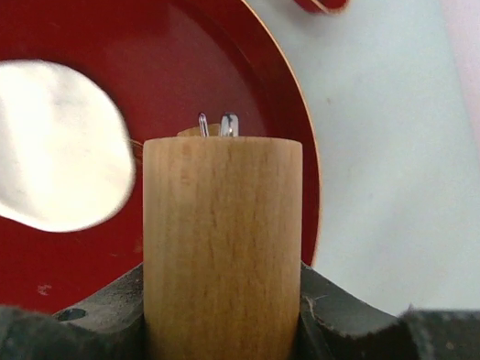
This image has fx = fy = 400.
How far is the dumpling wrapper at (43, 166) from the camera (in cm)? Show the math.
Real size ≈ 9.0 cm
Edge pixels: (43, 60), (43, 230)
Apparent size = 230 − 60 = 170 px
Distance from the camera = focal length × real size ÷ apparent size = 400 × 9.0 ÷ 170 = 21.2 cm
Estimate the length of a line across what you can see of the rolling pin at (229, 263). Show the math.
Real size ≈ 3.4 cm
Edge pixels: (144, 263), (300, 263)
Apparent size = 300 − 144 = 156 px
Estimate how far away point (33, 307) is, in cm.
20.7
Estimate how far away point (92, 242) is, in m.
0.224
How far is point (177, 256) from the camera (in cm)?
7.8
